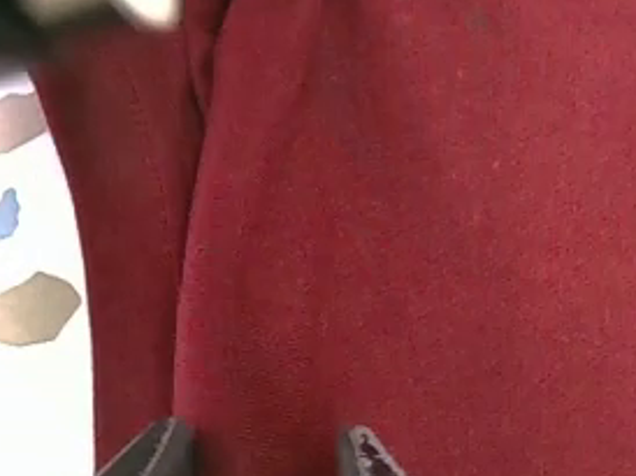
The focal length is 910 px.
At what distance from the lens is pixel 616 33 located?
0.569 feet

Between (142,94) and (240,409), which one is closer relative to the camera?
(240,409)

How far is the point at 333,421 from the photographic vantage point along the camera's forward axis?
0.162 metres

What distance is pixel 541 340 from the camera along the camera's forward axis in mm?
163

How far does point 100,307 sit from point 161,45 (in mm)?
54

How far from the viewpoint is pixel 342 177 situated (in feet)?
0.565

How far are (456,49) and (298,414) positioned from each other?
7.5 cm

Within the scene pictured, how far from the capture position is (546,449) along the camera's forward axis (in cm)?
15.9

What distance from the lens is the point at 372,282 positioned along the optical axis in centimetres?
16.8

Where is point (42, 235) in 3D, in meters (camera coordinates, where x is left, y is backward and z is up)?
(0.057, -0.186, 0.000)

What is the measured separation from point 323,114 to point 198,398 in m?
0.059

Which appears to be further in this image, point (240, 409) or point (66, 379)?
point (66, 379)

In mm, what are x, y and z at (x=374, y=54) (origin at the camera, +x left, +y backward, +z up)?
(-11, -177, 35)

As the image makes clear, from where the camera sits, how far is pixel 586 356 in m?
0.161

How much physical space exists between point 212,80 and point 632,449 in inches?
4.09

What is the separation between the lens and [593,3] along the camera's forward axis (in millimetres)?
175

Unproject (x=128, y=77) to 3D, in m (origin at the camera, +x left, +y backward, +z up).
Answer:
(0.038, -0.183, 0.032)

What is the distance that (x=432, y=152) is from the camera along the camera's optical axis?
0.565ft

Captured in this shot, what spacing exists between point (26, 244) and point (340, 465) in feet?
0.305

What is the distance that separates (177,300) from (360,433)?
0.176 ft
